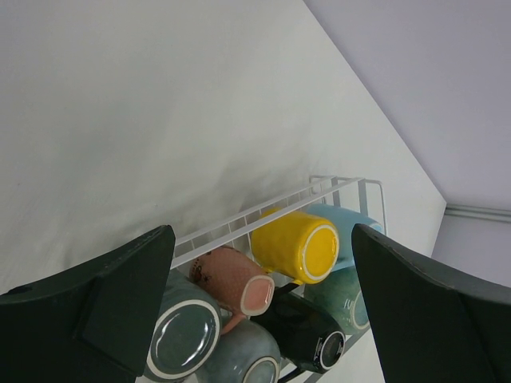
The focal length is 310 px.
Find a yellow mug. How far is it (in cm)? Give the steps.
Pixel: (297, 246)
Endpoints: (251, 235), (336, 258)
Size in pixels = sqrt((336 - 251)^2 + (258 - 235)^2) = 88 px
Physical size: about 11.2 cm
Depth = focal length * physical size / size in pixels = 310 * 11.2 / 88 = 39.5 cm
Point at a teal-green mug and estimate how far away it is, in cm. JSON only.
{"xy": [338, 294], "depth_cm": 44.5}
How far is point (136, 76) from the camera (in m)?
0.349
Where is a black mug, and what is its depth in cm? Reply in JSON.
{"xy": [309, 337], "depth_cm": 36.6}
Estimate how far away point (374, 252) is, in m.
0.120
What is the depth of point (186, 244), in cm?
39.6
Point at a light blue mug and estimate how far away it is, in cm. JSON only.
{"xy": [345, 219], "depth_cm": 42.9}
